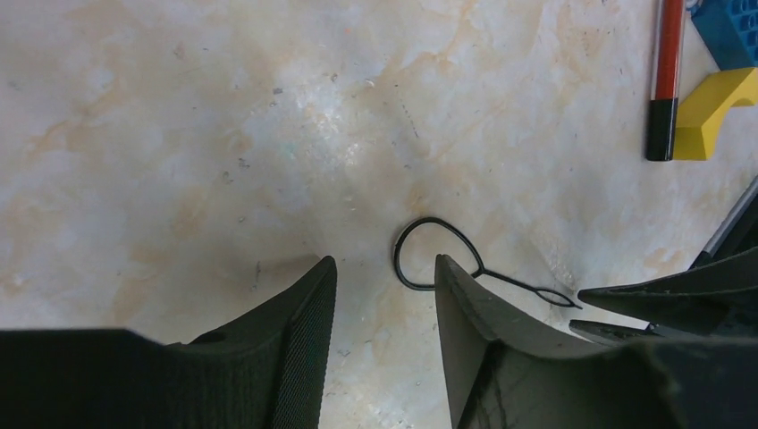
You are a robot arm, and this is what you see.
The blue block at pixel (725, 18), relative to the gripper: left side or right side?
right
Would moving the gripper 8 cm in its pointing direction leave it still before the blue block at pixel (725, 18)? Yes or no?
yes
